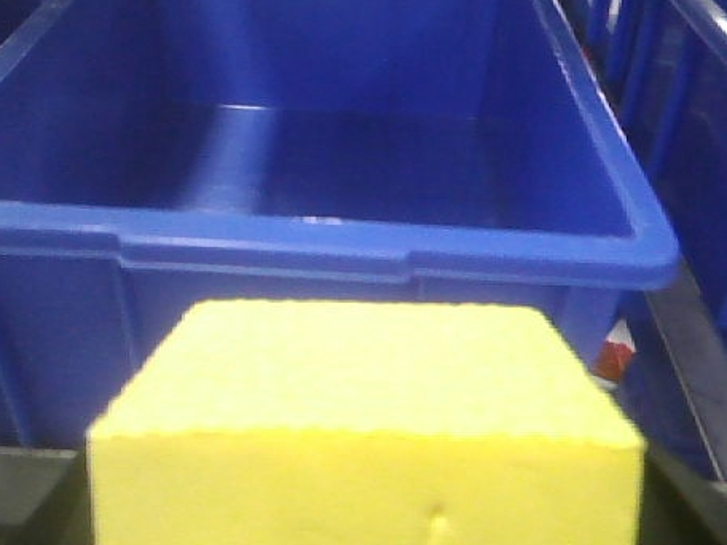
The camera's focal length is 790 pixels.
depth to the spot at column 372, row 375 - 88 mm
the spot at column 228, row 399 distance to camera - 81 mm
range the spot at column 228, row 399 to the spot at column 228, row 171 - 623 mm
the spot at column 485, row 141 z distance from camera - 745 mm
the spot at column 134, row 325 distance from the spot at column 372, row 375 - 306 mm
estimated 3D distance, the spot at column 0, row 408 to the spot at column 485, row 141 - 489 mm
